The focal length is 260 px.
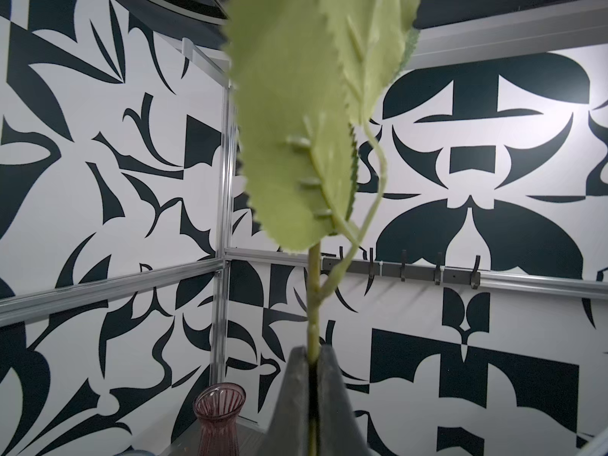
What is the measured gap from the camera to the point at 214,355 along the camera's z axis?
83.2 centimetres

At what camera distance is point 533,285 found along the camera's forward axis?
1.770 ft

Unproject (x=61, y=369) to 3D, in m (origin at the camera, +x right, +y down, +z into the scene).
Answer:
(-0.431, 0.235, 0.473)

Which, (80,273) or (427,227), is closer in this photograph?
(80,273)

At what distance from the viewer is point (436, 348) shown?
2.057 ft

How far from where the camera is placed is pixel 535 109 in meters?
0.55

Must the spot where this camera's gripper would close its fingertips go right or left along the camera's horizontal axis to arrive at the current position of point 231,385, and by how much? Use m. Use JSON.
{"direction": "left", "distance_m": 0.151}

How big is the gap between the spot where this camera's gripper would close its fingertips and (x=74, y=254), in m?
0.56

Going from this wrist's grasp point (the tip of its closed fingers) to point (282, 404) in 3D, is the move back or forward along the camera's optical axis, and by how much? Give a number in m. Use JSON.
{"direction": "back", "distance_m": 0.028}

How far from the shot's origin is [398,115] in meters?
0.66

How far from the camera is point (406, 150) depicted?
64.9 cm

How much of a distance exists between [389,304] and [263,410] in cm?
49.5

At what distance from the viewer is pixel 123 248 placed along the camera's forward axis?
55.2cm

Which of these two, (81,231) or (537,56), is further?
(537,56)

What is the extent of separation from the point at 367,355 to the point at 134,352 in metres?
0.56

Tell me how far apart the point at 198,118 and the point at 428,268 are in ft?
2.35

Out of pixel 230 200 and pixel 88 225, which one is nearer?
pixel 88 225

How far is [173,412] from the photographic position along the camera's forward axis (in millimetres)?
707

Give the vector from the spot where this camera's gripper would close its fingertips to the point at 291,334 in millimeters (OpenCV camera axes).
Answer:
(-37, 244, 666)

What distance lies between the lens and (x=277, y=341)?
778 mm

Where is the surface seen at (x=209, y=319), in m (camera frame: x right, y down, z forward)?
(-0.297, 0.269, 0.820)

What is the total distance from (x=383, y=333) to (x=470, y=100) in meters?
0.58

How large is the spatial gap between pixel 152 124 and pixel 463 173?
742mm

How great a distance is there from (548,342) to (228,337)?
2.728 ft

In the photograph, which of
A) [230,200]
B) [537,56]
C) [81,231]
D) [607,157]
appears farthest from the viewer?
[230,200]

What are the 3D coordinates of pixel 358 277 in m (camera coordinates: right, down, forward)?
(0.149, 0.123, 0.692)

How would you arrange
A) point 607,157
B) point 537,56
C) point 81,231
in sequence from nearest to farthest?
1. point 81,231
2. point 607,157
3. point 537,56
